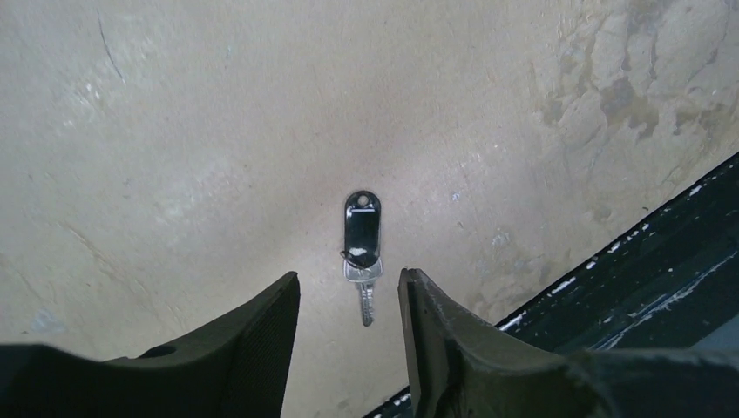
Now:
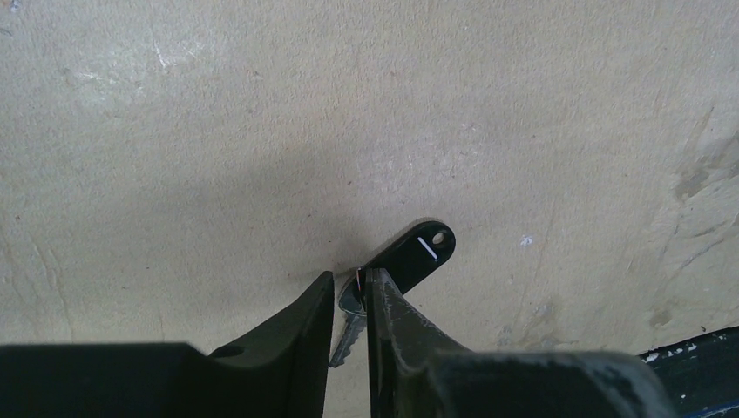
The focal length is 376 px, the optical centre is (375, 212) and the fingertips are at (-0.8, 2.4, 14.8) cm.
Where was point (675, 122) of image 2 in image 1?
[511, 82]
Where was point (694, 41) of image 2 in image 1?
[490, 34]
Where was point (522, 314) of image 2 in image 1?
[485, 248]
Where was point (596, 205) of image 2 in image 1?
[492, 154]
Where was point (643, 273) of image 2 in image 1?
[561, 185]
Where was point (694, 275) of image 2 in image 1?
[605, 172]
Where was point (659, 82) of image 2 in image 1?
[483, 65]
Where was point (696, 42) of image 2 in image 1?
[491, 34]
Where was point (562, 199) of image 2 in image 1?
[464, 160]
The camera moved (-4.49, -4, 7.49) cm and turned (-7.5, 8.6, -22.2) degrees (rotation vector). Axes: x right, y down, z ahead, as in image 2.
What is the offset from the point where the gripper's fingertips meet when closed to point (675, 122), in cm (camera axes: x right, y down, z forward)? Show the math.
Same point in image 1: (511, 82)
Lens distortion: small
Corrected for the turn = (511, 82) rotated by (7.5, -8.6, 22.2) degrees = (503, 85)
Shift in x = 503 - 675 = -172 px
Pixels from centre = 503 - 375 = 128 px
Depth = (focal length × move right - pixels from centre × move ahead) / shift = (376 × (-4.49) - 128 × 7.49) / (-172) = (-1688.24 - 958.72) / (-172) = -2646.96 / (-172) = 15.4 cm
Right of the camera ≈ 12.5 cm
Down from the camera ≈ -3.7 cm
From the fingertips = (right, down, depth) - fingertips = (12.5, -3.7, 15.4) - (-0.8, 2.4, 14.8) = (13.3, -6.1, 0.6) cm
If I closed now, would that point be between the fingertips? no
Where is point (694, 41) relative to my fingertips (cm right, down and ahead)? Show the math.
Same point in image 1: (490, 34)
Lens distortion: small
Corrected for the turn = (490, 34) rotated by (7.5, -8.6, 22.2) degrees = (505, 30)
Shift in x = 505 - 694 = -189 px
Pixels from centre = 505 - 375 = 130 px
Depth = (focal length × move right - pixels from centre × move ahead) / shift = (376 × (-4.49) - 130 × 7.49) / (-189) = (-1688.24 - 973.7) / (-189) = -2661.94 / (-189) = 14.1 cm
Right of the camera ≈ 12.2 cm
Down from the camera ≈ -6.5 cm
From the fingertips = (right, down, depth) - fingertips = (12.2, -6.5, 14.1) - (-0.8, 2.4, 14.8) = (13.0, -8.9, -0.7) cm
If I closed now, would that point be between the fingertips? no
